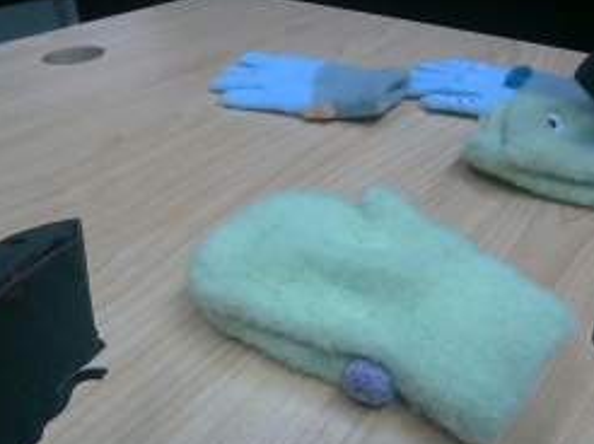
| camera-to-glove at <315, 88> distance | 0.325 m |
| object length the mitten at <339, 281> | 0.106 m |
